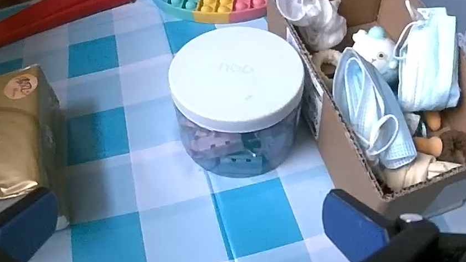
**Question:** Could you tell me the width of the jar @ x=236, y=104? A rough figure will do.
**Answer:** I'd put it at 8 centimeters.

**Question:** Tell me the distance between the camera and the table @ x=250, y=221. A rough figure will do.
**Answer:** Its depth is about 27 centimeters.

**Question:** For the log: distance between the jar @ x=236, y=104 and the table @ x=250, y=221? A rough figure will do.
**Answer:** I get 8 centimeters.

